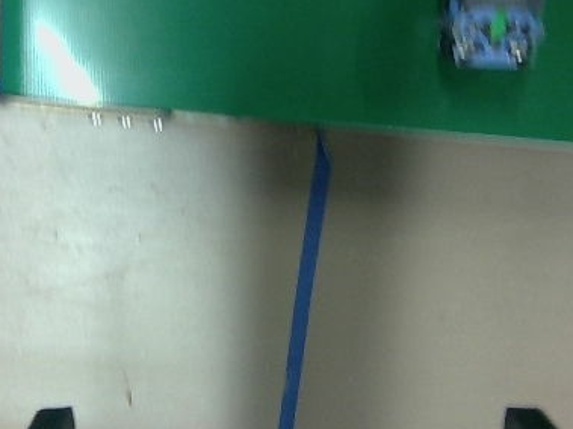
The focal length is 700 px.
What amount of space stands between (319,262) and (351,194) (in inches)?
1.83

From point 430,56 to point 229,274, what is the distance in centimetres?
18.1

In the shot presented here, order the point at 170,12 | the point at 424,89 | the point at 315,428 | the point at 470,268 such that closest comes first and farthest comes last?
the point at 170,12 → the point at 424,89 → the point at 470,268 → the point at 315,428

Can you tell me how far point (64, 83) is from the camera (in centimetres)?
31.1

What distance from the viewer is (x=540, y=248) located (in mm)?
437

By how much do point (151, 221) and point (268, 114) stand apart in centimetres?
12.3

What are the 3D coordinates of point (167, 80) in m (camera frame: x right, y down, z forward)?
(-0.054, -0.061, 0.314)

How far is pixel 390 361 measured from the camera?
0.46 metres

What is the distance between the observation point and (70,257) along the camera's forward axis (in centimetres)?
41.4

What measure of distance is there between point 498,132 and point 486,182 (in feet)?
0.29

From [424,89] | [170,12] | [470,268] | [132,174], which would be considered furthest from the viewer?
[470,268]

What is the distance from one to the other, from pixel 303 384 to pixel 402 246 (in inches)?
4.32

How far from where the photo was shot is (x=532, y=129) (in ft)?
1.10

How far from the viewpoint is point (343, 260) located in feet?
1.41

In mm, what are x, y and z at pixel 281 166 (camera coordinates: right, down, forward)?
(-3, -28, 406)

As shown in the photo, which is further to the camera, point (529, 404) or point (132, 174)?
point (529, 404)

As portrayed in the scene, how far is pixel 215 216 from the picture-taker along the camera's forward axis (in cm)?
41.3

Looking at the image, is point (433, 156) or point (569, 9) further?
point (433, 156)

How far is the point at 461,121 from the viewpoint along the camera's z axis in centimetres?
33.2

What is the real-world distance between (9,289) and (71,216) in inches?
2.42

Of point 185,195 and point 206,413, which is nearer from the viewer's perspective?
point 185,195

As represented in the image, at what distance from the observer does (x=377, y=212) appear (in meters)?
0.42

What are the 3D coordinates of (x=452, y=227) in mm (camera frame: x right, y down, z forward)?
(99, 7, 427)
